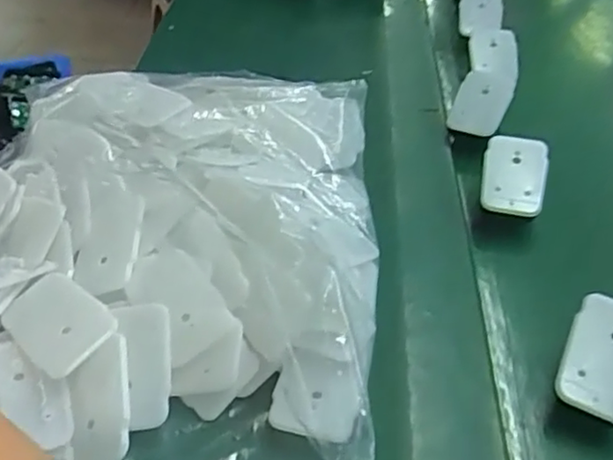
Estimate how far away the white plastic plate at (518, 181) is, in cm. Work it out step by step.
Edges: (514, 136), (514, 215)
Physical size ≈ 5.7 cm
Apparent size = 215 - 136 = 79 px
Focal length ≈ 660 px
Distance = focal length · physical size / apparent size = 660 · 5.7 / 79 = 47.6 cm
